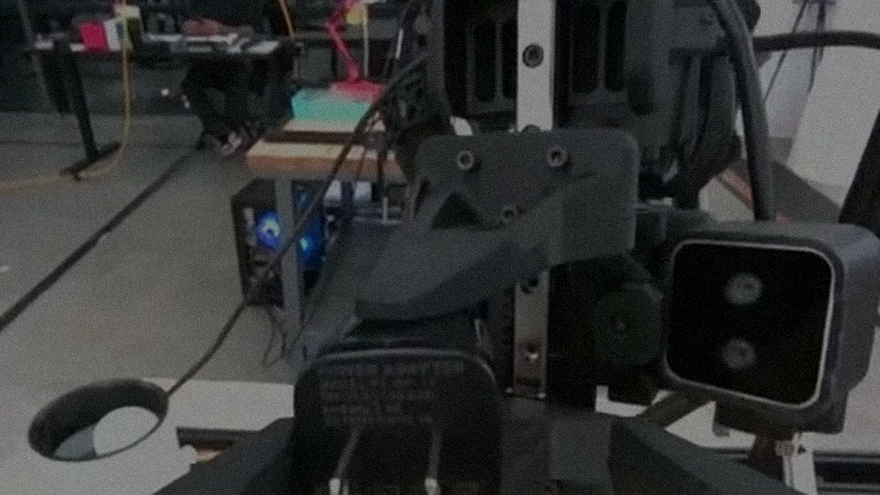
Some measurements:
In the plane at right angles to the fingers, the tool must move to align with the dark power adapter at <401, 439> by 1.1 centimeters left and 0.7 centimeters up.
